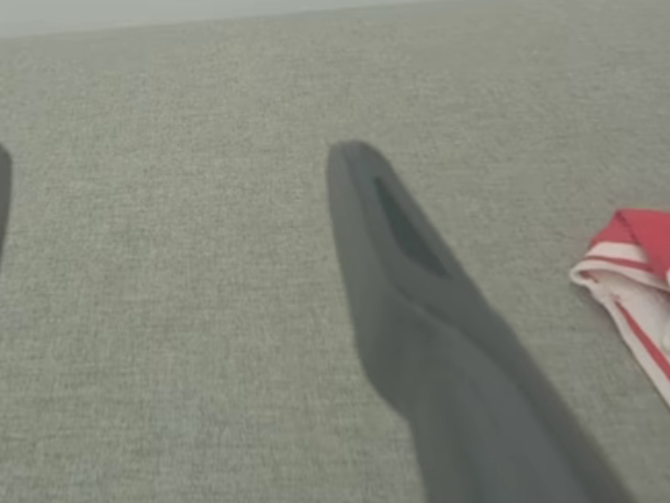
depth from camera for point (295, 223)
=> 312 millimeters.
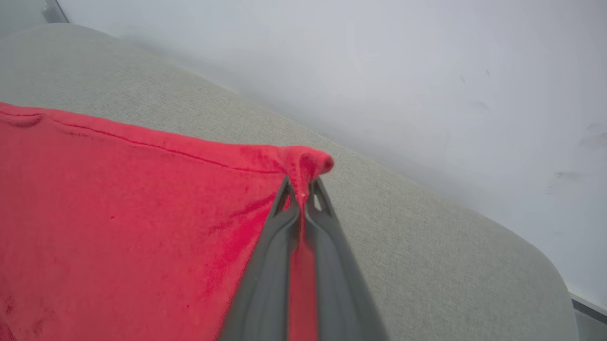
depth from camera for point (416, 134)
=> 487 millimeters.
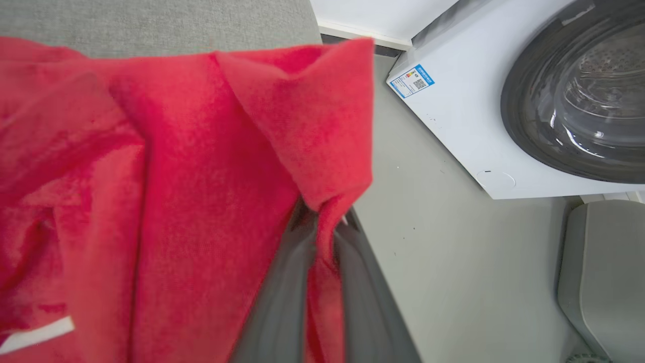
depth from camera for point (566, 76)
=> 440 millimeters.
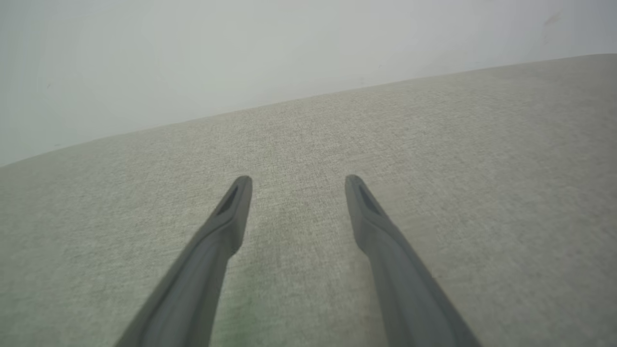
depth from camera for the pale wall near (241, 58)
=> 431 millimeters.
